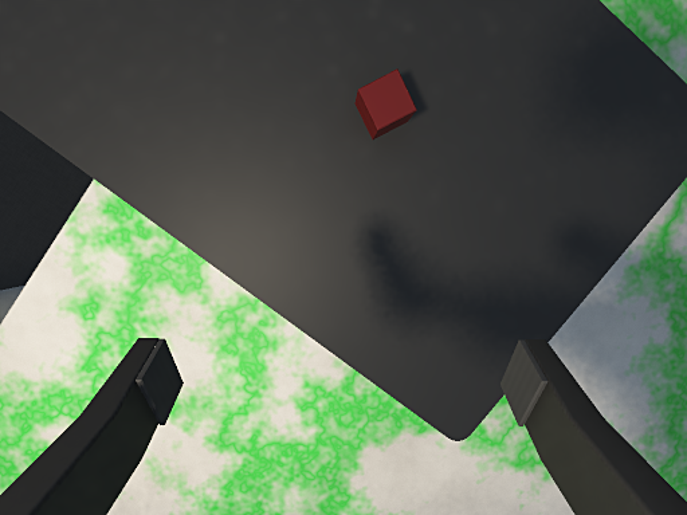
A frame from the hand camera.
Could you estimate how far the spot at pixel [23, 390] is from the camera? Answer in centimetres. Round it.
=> ~31 centimetres.
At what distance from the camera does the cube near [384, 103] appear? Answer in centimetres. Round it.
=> ~26 centimetres.
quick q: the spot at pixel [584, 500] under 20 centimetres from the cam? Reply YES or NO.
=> YES.
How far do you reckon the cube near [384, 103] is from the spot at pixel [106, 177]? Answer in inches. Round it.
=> ~10 inches.
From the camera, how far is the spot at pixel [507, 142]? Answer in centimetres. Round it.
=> ~30 centimetres.
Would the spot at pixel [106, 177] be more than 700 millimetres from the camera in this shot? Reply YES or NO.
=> NO.
